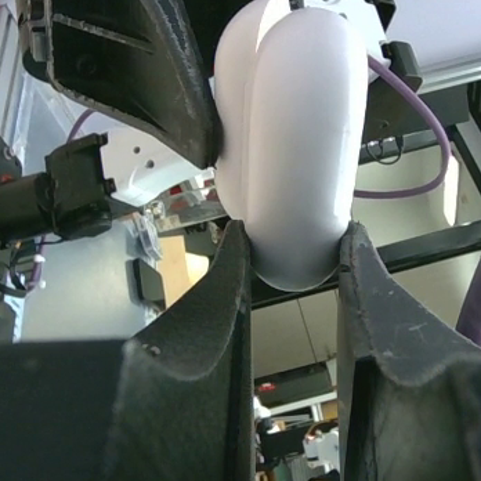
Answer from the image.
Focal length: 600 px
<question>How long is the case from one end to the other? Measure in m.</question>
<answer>0.060 m</answer>
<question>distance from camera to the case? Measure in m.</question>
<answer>0.120 m</answer>
